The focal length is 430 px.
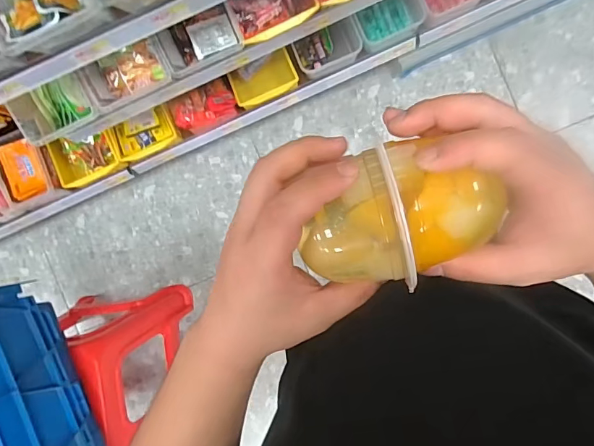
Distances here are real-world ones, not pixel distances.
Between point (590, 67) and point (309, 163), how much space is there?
56.21 inches

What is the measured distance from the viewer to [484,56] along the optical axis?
132.7cm

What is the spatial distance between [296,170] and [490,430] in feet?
1.074

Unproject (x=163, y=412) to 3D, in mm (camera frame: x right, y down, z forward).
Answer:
(-91, 130, 297)

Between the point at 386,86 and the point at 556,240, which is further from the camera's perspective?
the point at 386,86

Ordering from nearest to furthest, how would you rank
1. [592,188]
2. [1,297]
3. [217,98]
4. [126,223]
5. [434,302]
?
[592,188] → [434,302] → [1,297] → [217,98] → [126,223]

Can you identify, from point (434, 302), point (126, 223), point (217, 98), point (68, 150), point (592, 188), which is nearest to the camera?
point (592, 188)

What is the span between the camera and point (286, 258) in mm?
229

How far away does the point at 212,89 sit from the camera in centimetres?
110.1

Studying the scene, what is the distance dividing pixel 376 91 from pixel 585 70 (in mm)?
627

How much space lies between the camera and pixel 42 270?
4.920ft

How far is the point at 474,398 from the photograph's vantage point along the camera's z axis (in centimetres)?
41.4

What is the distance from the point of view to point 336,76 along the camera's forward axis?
1.253m

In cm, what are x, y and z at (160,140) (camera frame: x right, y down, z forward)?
(-38.7, -23.4, 124.0)

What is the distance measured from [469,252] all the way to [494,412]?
0.821ft

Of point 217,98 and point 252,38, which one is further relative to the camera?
point 217,98

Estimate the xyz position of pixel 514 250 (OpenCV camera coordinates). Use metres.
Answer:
(0.121, 0.015, 0.236)

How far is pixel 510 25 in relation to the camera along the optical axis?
1.302 meters

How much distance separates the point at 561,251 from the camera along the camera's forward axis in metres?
0.234

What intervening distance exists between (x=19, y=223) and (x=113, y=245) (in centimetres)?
27.6

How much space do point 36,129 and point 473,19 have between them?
1.266 meters

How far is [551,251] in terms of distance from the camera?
0.234 m

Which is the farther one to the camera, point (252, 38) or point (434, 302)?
point (252, 38)
